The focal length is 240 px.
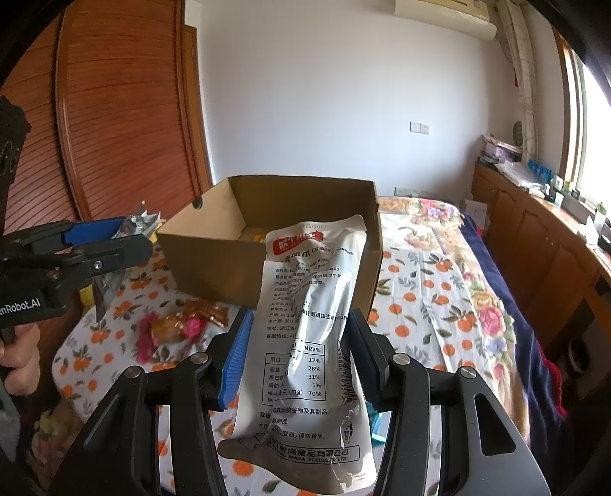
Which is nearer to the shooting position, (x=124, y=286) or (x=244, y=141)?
(x=124, y=286)

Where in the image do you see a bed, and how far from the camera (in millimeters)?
(428, 298), 329 millimeters

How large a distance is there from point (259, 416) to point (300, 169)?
2117mm

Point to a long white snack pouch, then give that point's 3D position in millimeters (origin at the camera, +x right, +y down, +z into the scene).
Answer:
(306,343), at (3, 40, 98)

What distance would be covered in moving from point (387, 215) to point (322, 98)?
1205 mm

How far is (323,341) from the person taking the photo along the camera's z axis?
9.9 centimetres

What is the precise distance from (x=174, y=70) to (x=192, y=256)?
1.156 metres

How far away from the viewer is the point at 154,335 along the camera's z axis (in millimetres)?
256

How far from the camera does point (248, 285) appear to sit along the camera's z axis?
0.992ft

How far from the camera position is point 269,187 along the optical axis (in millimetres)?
464

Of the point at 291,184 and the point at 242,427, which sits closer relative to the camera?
the point at 242,427

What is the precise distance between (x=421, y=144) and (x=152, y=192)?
196.6 cm

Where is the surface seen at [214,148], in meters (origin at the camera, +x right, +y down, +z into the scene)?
(-0.841, -1.032, 2.058)

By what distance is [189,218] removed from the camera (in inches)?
14.29

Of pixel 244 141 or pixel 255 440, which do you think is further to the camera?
pixel 244 141

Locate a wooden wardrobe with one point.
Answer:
(115, 115)

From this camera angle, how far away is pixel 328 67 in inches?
57.09

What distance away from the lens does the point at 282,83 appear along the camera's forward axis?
1.602 meters

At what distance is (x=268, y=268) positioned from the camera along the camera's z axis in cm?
14.6

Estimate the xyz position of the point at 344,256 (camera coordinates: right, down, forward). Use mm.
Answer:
(26, 3, 131)
